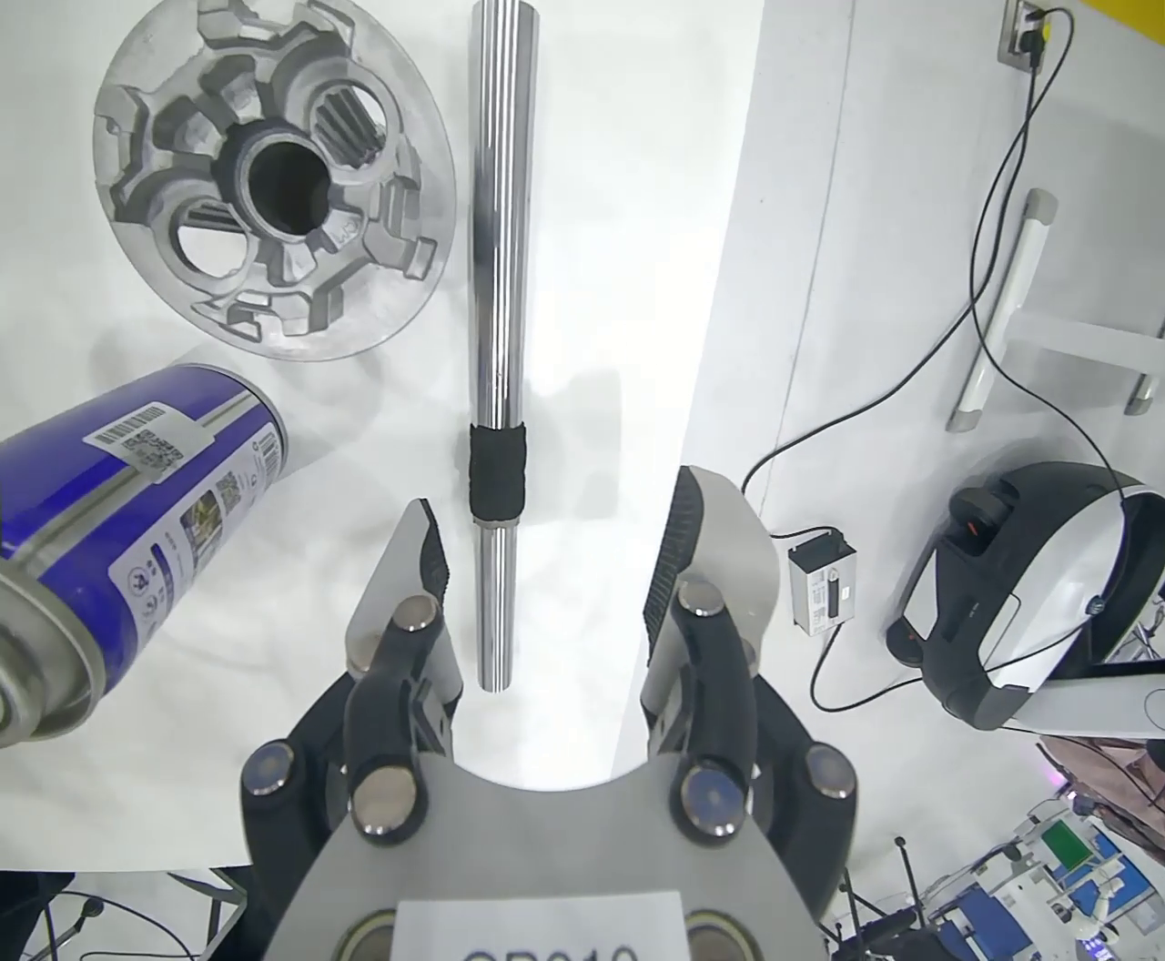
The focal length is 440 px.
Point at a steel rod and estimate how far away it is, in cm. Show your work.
Position in the image: (496, 227)
Opposite edges: (469, 345), (523, 347)
Size in the image = √((523 − 469)² + (347 − 345)²) = 54 px
Physical size ≈ 1.6 cm
Depth = focal length × physical size / size in the image = 440 × 1.6 / 54 = 13.0 cm
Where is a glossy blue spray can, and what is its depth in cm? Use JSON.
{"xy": [135, 473], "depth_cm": 8.8}
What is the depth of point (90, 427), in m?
0.089
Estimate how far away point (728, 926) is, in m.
0.050
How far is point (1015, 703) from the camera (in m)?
1.011
